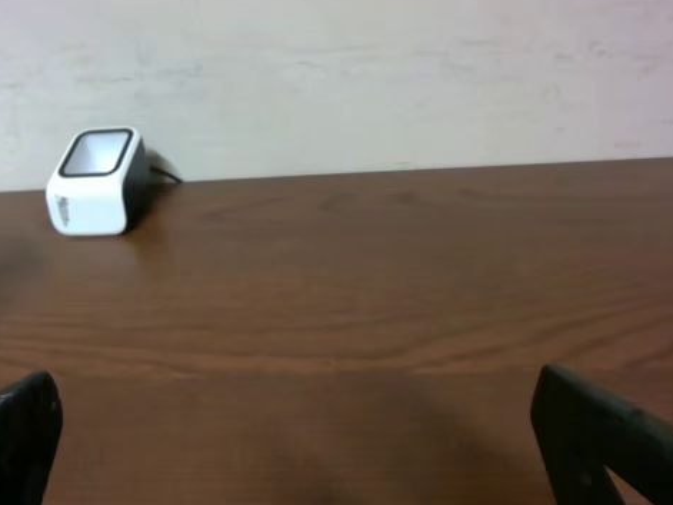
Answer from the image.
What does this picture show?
A small white and black boxy device with a square window on top and a dark cable sits on a brown wood-grain table against a pale wall, with two black gripper fingers at the lower edges.

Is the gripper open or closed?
Open, fingers wide apart

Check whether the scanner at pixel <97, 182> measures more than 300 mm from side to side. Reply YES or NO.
NO.

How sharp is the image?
Slightly soft and blurry

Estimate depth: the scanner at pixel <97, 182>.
479 mm.

